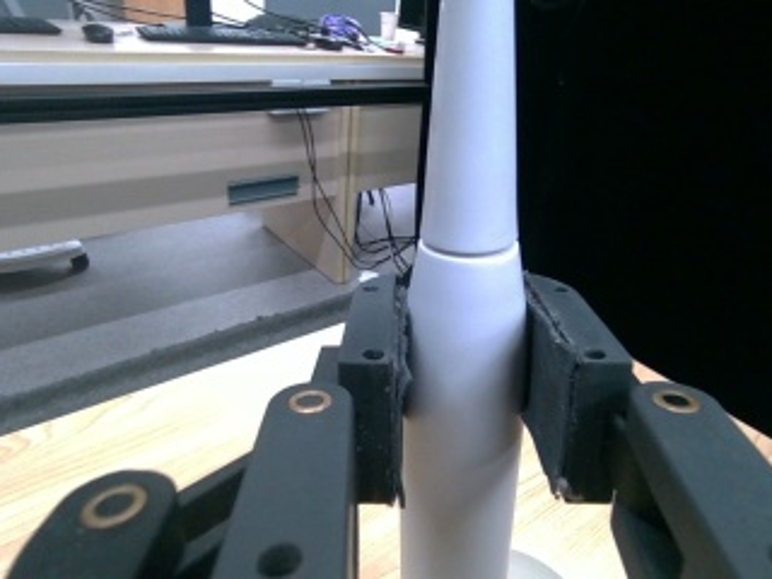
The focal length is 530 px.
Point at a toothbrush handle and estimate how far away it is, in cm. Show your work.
Location: (461, 399)
Opposite edges: (408, 287), (524, 291)
Size in pixels = √((524 - 408)² + (291 - 287)²) = 116 px
True size ≈ 2.1 cm
Depth = focal length × true size / size in pixels = 530 × 2.1 / 116 = 9.6 cm
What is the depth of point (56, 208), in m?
1.170
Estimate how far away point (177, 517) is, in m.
0.059
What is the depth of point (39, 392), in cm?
123.8
